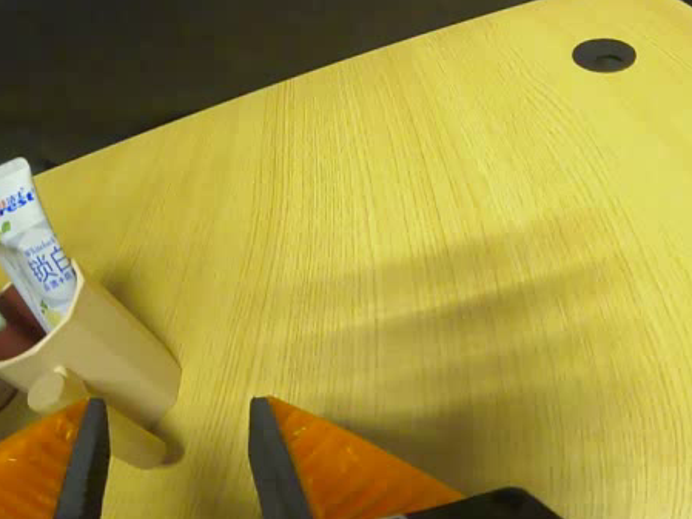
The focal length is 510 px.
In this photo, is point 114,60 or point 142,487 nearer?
point 142,487

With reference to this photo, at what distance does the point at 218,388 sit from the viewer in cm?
24.5

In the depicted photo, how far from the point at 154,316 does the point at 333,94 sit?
25.6 cm

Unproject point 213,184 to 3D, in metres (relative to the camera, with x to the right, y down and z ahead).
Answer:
(-0.105, -0.068, 0.381)

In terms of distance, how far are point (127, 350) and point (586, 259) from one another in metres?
0.223

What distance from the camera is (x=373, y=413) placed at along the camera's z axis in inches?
8.33

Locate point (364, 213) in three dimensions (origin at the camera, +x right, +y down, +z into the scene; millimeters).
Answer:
(12, -31, 300)

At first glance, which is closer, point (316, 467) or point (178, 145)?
point (316, 467)

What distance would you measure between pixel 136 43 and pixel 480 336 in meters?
0.409

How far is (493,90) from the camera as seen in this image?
13.06 inches

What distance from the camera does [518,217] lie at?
25.6cm

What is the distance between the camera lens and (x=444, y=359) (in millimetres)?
218

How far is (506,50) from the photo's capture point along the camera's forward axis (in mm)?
358

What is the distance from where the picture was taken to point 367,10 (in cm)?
40.3

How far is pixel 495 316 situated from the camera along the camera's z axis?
0.734ft

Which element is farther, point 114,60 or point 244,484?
point 114,60

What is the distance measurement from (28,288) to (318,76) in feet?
1.154

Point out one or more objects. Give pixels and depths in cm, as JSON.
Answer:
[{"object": "wooden desktop", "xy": [489, 233], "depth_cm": 25.6}, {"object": "cup", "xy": [88, 359], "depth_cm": 19.1}]
